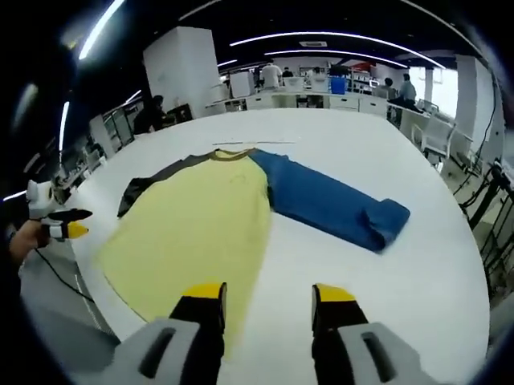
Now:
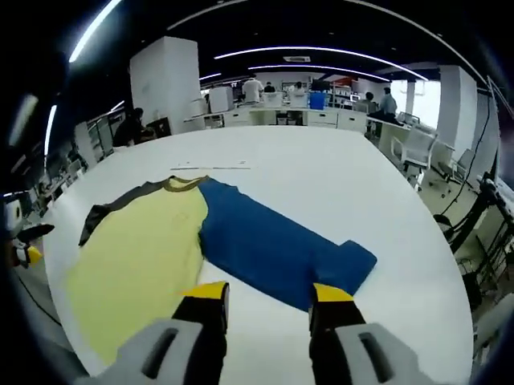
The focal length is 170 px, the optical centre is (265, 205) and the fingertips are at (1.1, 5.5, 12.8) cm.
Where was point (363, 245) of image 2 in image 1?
[399, 202]
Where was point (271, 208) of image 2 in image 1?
[323, 173]
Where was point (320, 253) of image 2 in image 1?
[367, 207]
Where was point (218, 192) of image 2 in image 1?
[270, 159]
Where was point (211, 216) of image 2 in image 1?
[273, 176]
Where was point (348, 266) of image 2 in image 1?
[389, 217]
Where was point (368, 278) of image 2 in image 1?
[404, 229]
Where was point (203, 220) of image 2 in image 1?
[266, 179]
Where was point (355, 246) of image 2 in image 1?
[392, 203]
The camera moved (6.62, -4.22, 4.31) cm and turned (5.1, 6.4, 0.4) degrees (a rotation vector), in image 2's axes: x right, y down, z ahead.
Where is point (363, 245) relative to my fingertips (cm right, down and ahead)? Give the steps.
Same point in image 1: (399, 202)
Lens distortion: too large to triangulate
Depth by eye ≈ 21.5 cm
Right of the camera ≈ 14.4 cm
Down from the camera ≈ 5.9 cm
Offset = (right, down, depth) − fingertips = (14.4, 5.9, 21.5) − (1.1, 5.5, 12.8) = (13.3, 0.4, 8.7) cm
Between the fingers? no
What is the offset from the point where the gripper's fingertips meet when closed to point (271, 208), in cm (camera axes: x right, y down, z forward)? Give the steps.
Same point in image 1: (323, 173)
Lens distortion: too large to triangulate
Depth by eye ≈ 29.8 cm
Right of the camera = (x − centre x) × depth / focal length = (271 − 265) × 29.8 / 170 = 1.1 cm
Down from the camera = (y − centre y) × depth / focal length = (208 − 205) × 29.8 / 170 = 0.5 cm
Offset = (right, down, depth) − fingertips = (1.1, 0.5, 29.8) − (1.1, 5.5, 12.8) = (0.0, -5.0, 17.0) cm
Between the fingers? no
